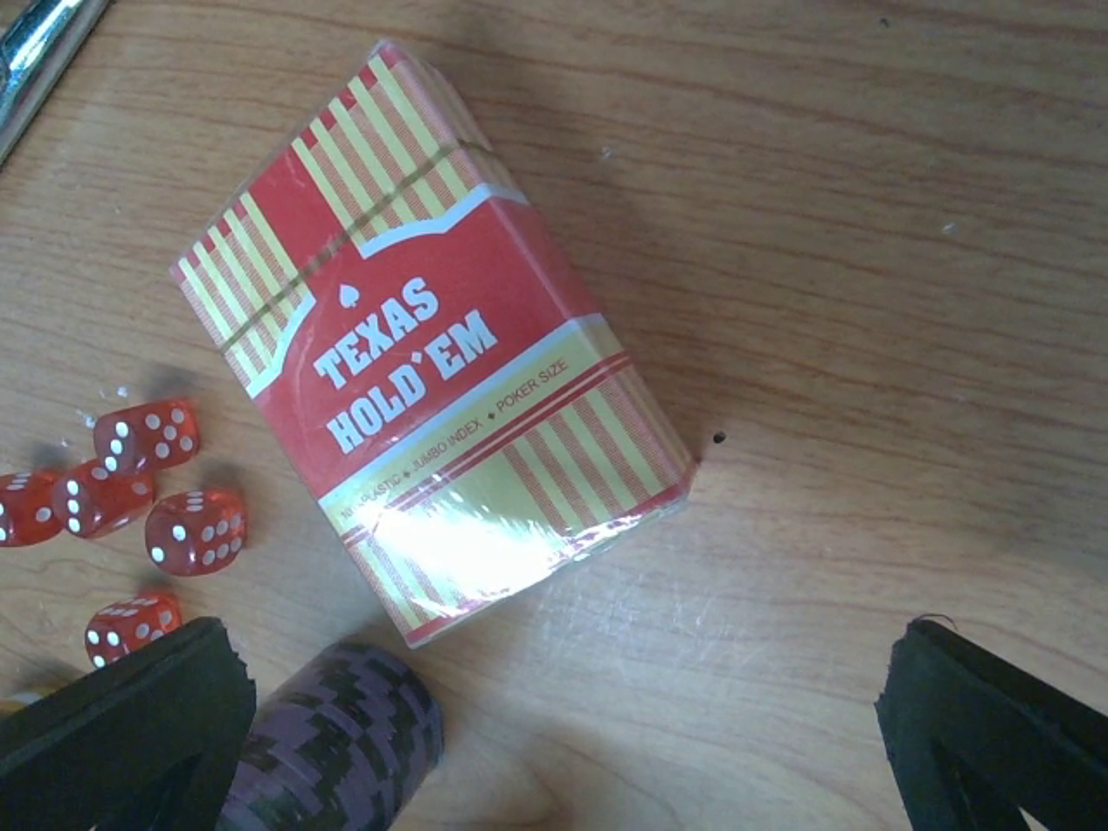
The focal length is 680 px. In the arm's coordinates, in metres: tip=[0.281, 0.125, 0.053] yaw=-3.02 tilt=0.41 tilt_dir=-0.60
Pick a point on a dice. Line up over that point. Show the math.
Dice: at (194, 528)
Going straight down, the gripper lands at: (631, 546)
Gap right in the picture ≈ -0.097 m
Gap up in the picture ≈ -0.003 m
Picture right, in the arm's axes = (cos(yaw), sin(yaw)) = (cos(-3.02), sin(-3.02)) = (-0.993, -0.121)
Picture up, in the arm's axes = (-sin(yaw), cos(yaw)) = (0.121, -0.993)
Move = gap right × picture right + gap up × picture up = -0.097 × (-0.993, -0.121) + (-0.003) × (0.121, -0.993) = (0.096, 0.015) m
Target = tip + move = (0.281, 0.125) + (0.096, 0.015) = (0.377, 0.140) m
Length of the move = √(0.096² + 0.015²) = 0.097 m
Lined up to begin with (within 0.02 m)? 0.097 ≥ 0.02, so no
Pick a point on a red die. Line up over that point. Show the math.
Red die: at (28, 523)
Going straight down, the gripper lands at: (631, 546)
Gap right in the picture ≈ -0.155 m
Gap up in the picture ≈ -0.009 m (measured in the arm's xy plane; from this camera angle, the point appears above the landing spot)
Picture right, in the arm's axes = (cos(yaw), sin(yaw)) = (cos(-3.02), sin(-3.02)) = (-0.993, -0.121)
Picture up, in the arm's axes = (-sin(yaw), cos(yaw)) = (0.121, -0.993)
Move = gap right × picture right + gap up × picture up = -0.155 × (-0.993, -0.121) + (-0.009) × (0.121, -0.993) = (0.153, 0.028) m
Target = tip + move = (0.281, 0.125) + (0.153, 0.028) = (0.434, 0.153) m
Length of the move = √(0.153² + 0.028²) = 0.156 m
Lined up to begin with (within 0.02 m)? 0.156 ≥ 0.02, so no
